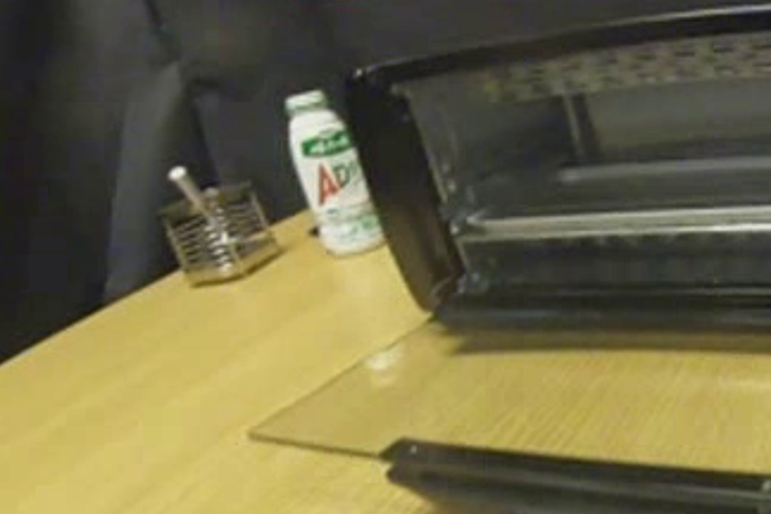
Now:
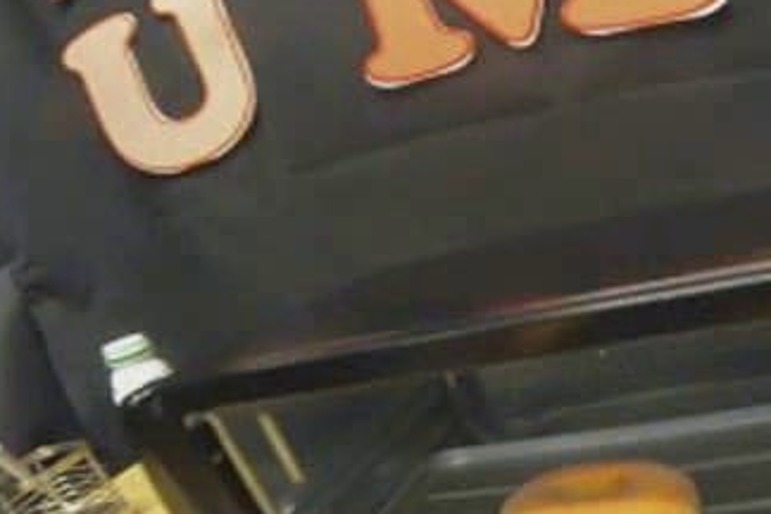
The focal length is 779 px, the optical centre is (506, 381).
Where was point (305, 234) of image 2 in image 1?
[459, 51]
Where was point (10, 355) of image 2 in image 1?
[171, 136]
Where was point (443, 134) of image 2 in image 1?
out of view
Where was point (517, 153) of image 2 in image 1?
out of view
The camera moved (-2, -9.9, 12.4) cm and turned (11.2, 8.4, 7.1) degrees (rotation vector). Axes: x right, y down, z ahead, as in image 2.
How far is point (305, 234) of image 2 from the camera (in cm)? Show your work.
In image 1: (459, 51)
Lens distortion: too large to triangulate
Estimated depth ≈ 98.9 cm
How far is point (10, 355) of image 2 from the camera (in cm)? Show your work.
In image 1: (171, 136)
Lens distortion: too large to triangulate
Estimated depth ≈ 112.1 cm
